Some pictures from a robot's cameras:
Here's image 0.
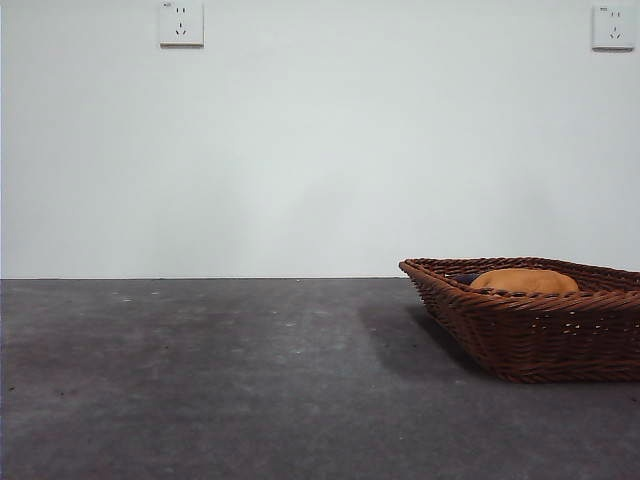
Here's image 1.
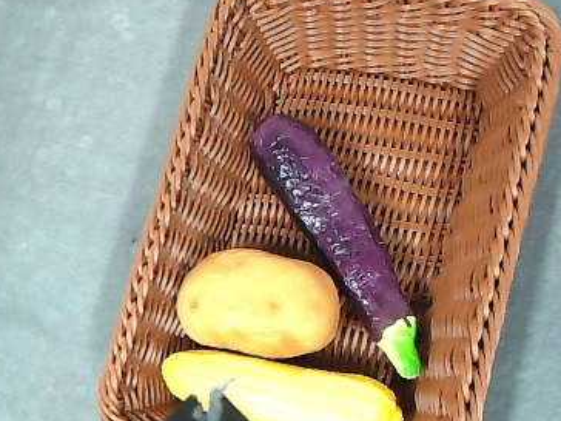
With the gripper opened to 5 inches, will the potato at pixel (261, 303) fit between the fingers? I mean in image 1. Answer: yes
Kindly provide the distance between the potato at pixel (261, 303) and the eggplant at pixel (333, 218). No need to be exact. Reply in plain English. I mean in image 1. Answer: About 3 inches, straight-line.
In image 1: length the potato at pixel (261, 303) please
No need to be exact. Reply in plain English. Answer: Maybe 3 inches.
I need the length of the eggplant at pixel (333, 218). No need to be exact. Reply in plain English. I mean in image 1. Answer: It measures roughly 6 inches.
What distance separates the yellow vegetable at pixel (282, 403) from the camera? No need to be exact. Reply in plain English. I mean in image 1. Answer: It's 15 inches away.
